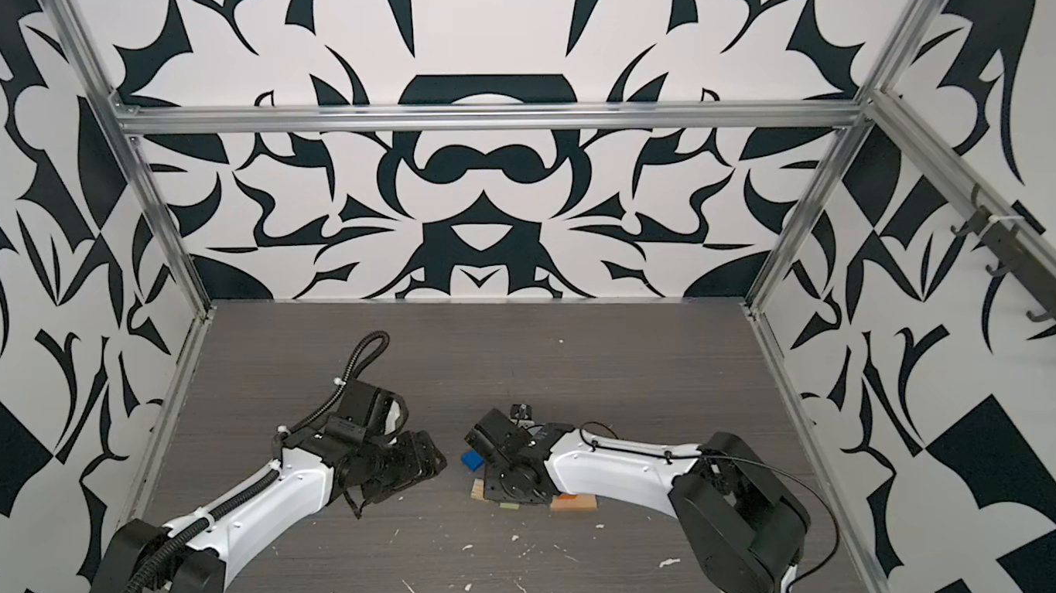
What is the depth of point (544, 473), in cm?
68.2
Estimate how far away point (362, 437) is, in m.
0.69
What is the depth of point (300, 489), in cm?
57.9
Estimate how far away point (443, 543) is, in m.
0.91
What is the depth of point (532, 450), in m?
0.70
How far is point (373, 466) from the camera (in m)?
0.74
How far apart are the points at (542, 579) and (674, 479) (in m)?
0.41
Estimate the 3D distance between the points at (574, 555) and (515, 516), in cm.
10.7
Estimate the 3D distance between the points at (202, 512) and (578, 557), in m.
0.60
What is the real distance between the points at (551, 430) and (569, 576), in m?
0.29
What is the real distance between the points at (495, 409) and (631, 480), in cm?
23.7
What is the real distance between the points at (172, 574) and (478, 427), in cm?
41.9
